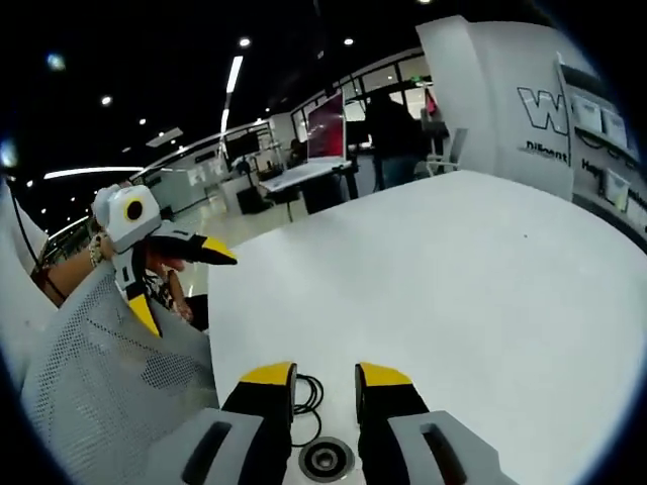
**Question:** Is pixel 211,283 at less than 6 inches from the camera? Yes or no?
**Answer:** No

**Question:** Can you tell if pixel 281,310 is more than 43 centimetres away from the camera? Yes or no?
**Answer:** No

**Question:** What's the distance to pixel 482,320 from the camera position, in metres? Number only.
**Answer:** 0.194

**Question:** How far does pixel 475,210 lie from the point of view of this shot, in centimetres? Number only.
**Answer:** 43.7

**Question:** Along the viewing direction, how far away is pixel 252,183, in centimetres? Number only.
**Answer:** 309.3

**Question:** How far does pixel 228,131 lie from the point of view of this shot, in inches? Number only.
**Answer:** 159.2

